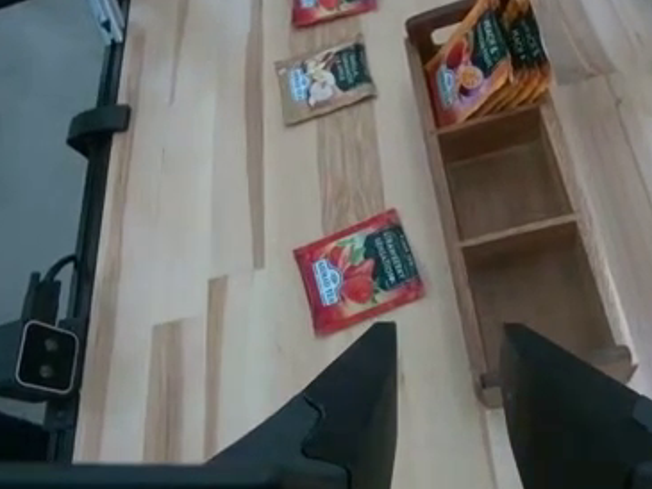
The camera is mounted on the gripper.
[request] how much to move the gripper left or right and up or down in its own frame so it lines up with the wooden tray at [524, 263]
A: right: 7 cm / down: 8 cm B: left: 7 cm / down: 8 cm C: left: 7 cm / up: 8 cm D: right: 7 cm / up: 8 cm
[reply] A: right: 7 cm / down: 8 cm
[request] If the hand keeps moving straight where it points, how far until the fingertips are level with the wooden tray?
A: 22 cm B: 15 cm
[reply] A: 22 cm
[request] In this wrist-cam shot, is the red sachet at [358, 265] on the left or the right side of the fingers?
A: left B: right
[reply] A: left
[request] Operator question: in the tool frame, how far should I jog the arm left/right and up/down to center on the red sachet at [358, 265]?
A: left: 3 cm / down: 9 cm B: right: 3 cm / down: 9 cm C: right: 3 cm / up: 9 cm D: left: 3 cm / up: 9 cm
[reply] A: left: 3 cm / down: 9 cm
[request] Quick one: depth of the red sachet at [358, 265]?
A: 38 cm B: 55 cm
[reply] A: 38 cm
